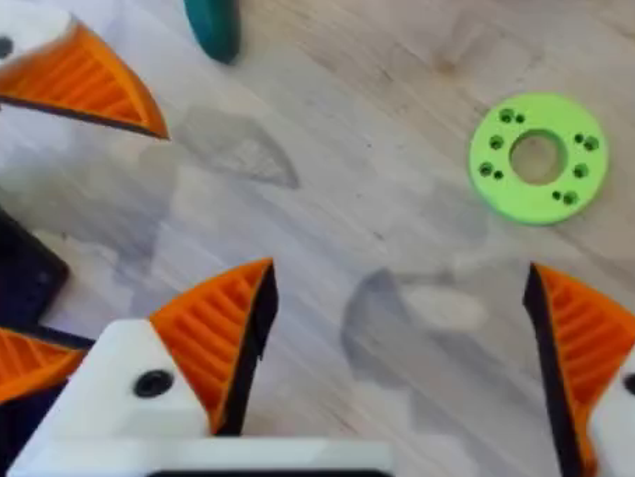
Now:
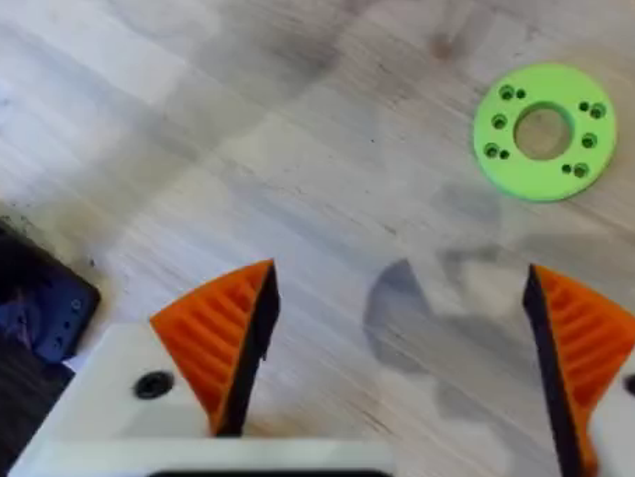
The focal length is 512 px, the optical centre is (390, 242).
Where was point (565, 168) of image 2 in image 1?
[555, 194]
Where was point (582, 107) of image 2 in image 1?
[577, 138]
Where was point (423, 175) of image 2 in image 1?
[416, 185]
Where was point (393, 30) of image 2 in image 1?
[402, 40]
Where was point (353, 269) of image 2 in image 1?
[337, 271]
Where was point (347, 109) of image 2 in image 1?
[348, 112]
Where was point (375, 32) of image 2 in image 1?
[384, 40]
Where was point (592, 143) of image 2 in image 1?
[583, 174]
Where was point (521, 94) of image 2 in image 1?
[519, 119]
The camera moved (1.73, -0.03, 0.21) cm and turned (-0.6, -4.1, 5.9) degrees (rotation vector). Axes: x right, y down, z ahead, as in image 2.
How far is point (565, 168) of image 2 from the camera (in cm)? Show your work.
In image 1: (555, 194)
Lens distortion: small
Without the rotation = (555, 194) rotated by (0.6, 4.1, -5.9) degrees = (590, 168)
Disparity in x = 590 - 565 = 25 px
Pixels from centre = 590 - 390 = 200 px
Depth = (focal length · move right - pixels from centre · move ahead) / disparity = (512 · 1.73 - 200 · 0.21) / 25 = (885.76 - 42) / 25 = 843.76 / 25 = 33.8 cm
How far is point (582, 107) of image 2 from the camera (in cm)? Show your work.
In image 1: (577, 138)
Lens distortion: small
Without the rotation = (577, 138) rotated by (0.6, 4.1, -5.9) degrees = (608, 108)
Disparity in x = 608 - 582 = 26 px
Pixels from centre = 608 - 390 = 218 px
Depth = (focal length · move right - pixels from centre · move ahead) / disparity = (512 · 1.73 - 218 · 0.21) / 26 = (885.76 - 45.78) / 26 = 839.98 / 26 = 32.3 cm
